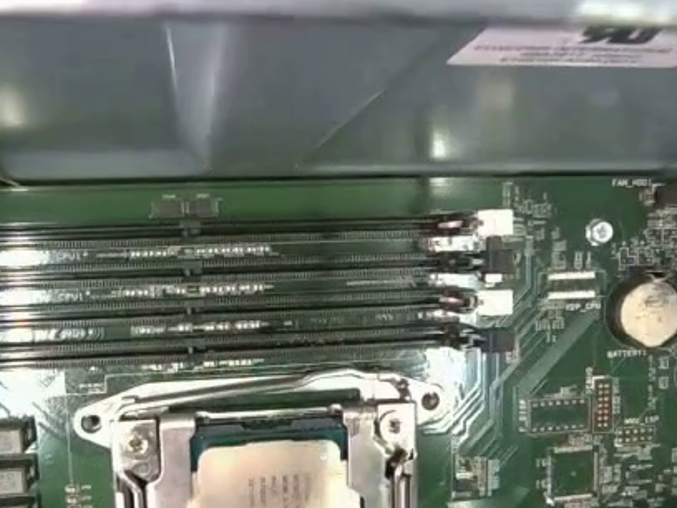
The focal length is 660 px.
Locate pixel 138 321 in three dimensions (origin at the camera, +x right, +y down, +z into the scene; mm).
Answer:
(-54, 18, 172)

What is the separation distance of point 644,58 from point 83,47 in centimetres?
6.8

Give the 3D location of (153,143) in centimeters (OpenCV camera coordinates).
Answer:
(-4.2, -2.5, 14.9)

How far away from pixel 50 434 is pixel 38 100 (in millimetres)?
100

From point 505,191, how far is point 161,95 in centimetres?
11.8

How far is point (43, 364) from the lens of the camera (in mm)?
168

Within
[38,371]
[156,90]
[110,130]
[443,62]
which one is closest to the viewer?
[443,62]

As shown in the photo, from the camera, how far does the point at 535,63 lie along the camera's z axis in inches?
3.31

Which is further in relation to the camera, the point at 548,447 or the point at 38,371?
the point at 548,447

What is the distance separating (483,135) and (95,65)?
0.077 m

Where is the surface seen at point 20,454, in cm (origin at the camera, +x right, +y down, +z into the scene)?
(-8.5, 5.3, 16.5)

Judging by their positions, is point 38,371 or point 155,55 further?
point 38,371

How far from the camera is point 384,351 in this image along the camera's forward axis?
0.610 feet

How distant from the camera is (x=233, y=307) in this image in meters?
0.177

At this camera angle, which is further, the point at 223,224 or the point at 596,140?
the point at 223,224

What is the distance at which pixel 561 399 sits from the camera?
199 mm

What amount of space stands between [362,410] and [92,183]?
95 mm

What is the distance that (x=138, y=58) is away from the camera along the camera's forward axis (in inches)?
3.38

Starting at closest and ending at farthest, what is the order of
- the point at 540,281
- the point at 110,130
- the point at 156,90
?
the point at 156,90
the point at 110,130
the point at 540,281

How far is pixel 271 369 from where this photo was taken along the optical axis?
0.179 meters

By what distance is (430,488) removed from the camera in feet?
0.626

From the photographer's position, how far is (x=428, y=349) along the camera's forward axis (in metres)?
0.189

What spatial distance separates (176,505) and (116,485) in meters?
0.017
